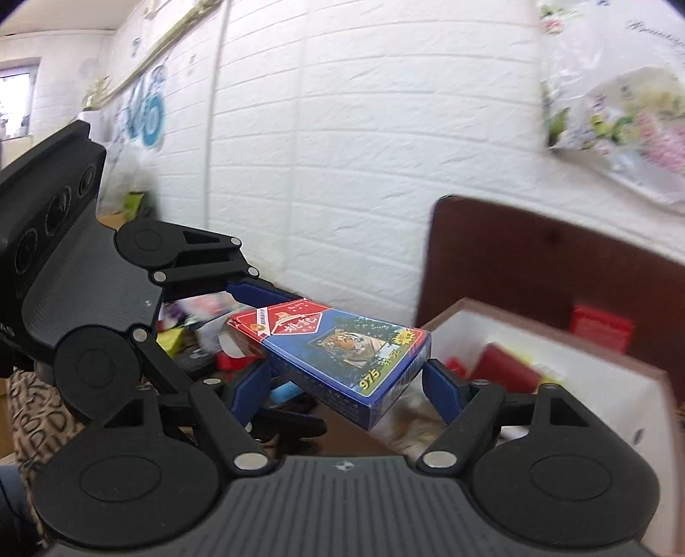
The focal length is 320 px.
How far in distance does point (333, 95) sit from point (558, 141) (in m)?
0.381

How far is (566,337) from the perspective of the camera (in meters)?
0.284

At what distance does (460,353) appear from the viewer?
35.6 cm

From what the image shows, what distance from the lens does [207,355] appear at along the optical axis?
360 millimetres

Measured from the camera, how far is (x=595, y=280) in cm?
32.4

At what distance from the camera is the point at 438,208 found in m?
0.437

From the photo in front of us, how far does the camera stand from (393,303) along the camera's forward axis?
53.6cm

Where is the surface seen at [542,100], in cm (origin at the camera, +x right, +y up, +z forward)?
(26.5, 27.0, 31.7)

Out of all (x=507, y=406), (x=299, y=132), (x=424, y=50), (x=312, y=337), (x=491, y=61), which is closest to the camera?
(x=507, y=406)

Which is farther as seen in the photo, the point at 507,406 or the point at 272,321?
the point at 272,321

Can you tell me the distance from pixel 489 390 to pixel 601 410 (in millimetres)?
310

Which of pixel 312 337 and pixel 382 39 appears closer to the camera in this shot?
pixel 312 337

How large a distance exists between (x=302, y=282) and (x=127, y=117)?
1152mm

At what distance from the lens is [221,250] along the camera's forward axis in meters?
0.204

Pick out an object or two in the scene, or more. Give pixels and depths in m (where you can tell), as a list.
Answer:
- dark brown board (534,262): 0.370 m
- white-lined open container (600,372): 0.256 m
- white brick wall (363,149): 0.488 m
- floral plastic bag (620,124)

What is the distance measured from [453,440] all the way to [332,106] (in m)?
0.568

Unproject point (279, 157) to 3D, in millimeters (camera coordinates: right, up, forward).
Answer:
(-142, 277, 586)

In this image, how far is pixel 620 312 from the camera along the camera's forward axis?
1.007ft
